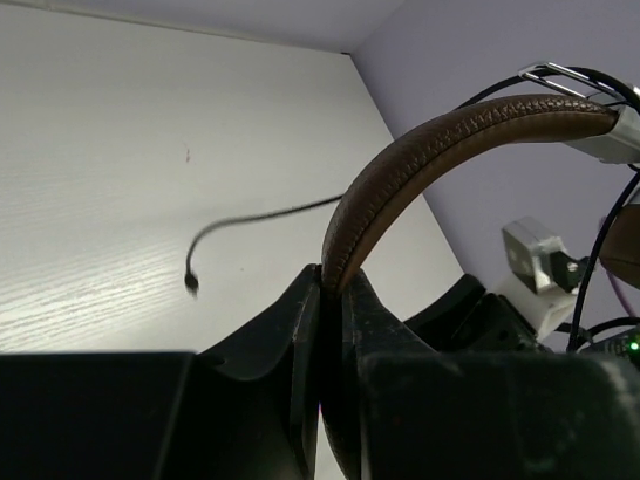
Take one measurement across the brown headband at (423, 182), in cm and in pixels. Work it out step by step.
Actual size ≈ 7.8 cm
Edge pixels: (324, 242), (566, 97)
Apparent size = √((566 − 324)² + (242 − 97)²) = 282 px
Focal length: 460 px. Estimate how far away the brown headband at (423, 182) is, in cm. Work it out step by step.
Distance from the camera = focal length × actual size / apparent size = 460 × 7.8 / 282 = 12.7 cm
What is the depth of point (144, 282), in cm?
43.1
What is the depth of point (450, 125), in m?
0.125
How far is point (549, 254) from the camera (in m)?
0.293
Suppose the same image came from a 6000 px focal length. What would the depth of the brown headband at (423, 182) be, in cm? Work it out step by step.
Distance from the camera = focal length × actual size / apparent size = 6000 × 7.8 / 282 = 166.0 cm
